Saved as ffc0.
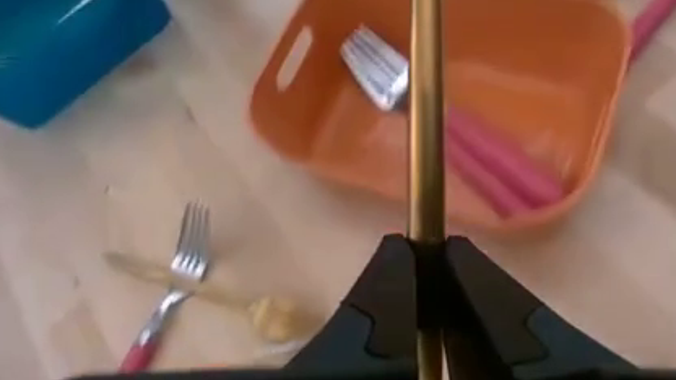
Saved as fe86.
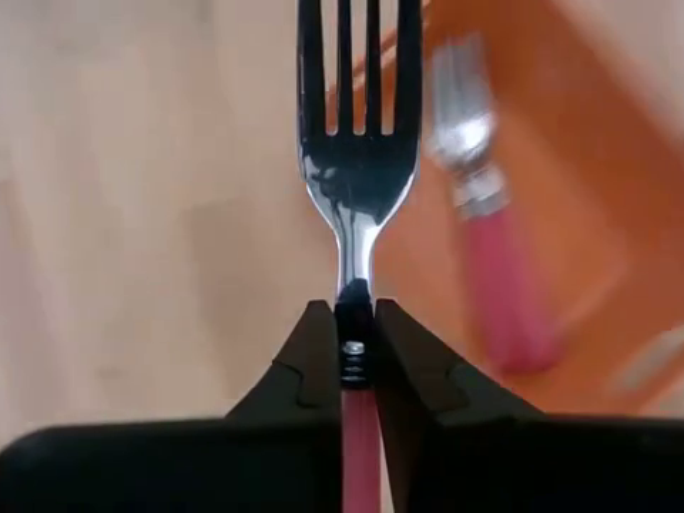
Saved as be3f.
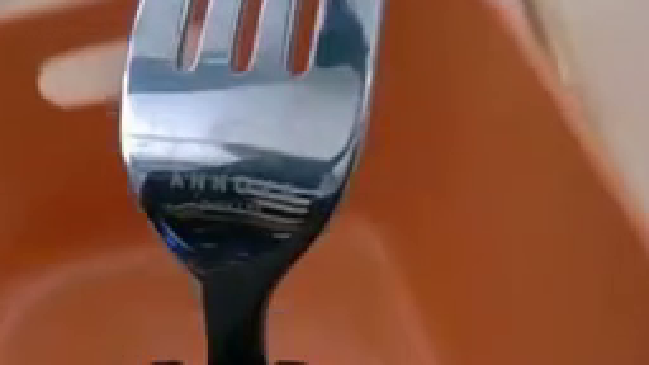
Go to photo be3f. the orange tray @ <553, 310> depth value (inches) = 7.1
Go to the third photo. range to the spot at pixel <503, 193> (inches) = 7.3
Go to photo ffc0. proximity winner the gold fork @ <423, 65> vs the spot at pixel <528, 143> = gold fork @ <423, 65>
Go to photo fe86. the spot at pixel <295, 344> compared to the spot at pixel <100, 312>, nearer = spot at pixel <295, 344>
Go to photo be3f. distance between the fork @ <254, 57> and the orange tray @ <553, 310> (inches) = 4.1
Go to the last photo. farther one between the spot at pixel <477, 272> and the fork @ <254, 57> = spot at pixel <477, 272>
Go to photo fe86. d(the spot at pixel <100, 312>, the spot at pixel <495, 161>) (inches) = 10.1
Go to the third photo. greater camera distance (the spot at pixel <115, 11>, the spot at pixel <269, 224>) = spot at pixel <115, 11>
